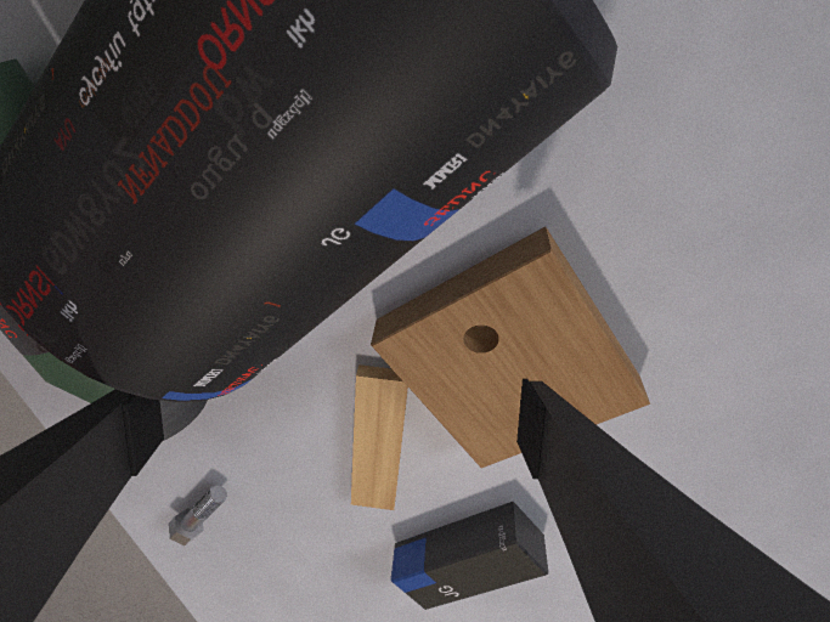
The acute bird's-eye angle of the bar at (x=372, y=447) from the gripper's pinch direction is 87 degrees.
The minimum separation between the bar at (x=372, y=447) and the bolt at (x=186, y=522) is 5.3 centimetres.
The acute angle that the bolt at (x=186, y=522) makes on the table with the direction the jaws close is 54 degrees.
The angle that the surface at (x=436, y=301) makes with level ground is 89 degrees.
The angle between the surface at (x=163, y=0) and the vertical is 53 degrees.
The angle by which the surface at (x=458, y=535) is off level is 90 degrees.
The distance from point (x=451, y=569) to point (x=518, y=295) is 12.9 centimetres.
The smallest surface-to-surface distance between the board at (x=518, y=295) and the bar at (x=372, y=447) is 0.3 centimetres.
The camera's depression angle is 55 degrees.
